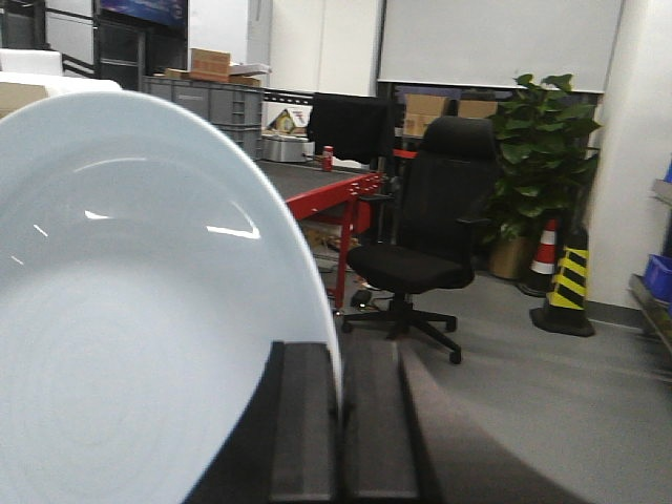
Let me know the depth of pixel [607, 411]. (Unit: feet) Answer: 7
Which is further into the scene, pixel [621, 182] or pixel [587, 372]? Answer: pixel [621, 182]
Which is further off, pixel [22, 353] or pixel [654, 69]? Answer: pixel [654, 69]
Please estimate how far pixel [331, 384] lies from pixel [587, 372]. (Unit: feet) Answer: 9
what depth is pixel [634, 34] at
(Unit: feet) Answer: 9
